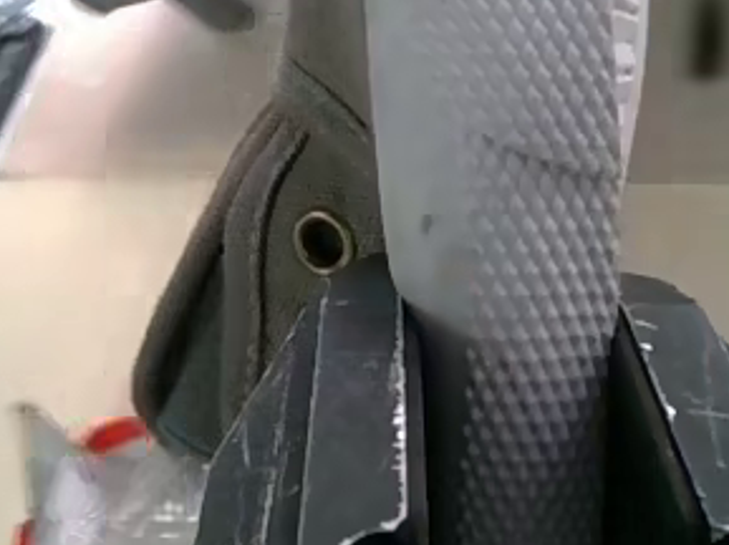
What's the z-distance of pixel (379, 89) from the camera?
8 cm
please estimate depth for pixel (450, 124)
7 cm
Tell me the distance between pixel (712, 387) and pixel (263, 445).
3 cm
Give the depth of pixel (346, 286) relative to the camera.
8 cm
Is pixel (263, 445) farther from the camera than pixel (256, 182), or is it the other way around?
pixel (256, 182)
